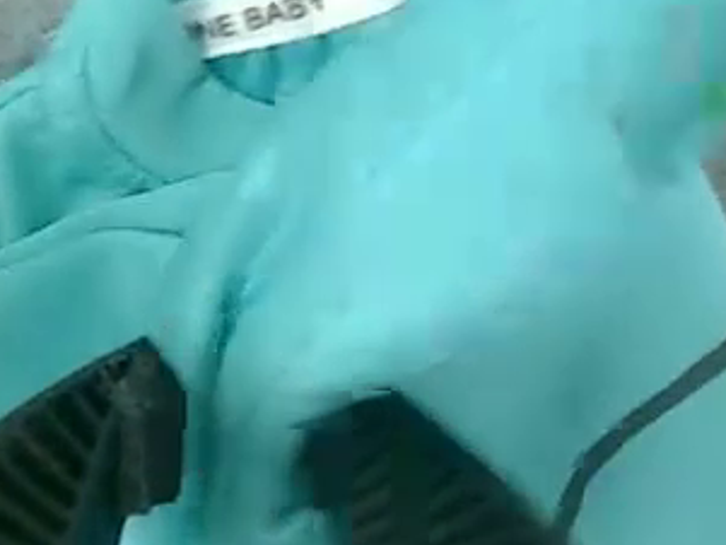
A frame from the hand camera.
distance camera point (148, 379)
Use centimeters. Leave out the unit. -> 12.3
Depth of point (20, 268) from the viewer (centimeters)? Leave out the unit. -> 15.3
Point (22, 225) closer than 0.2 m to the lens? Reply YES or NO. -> YES
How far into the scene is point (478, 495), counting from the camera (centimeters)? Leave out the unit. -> 10.9
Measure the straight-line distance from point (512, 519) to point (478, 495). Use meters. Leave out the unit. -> 0.005
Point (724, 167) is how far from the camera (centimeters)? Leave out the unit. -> 19.2
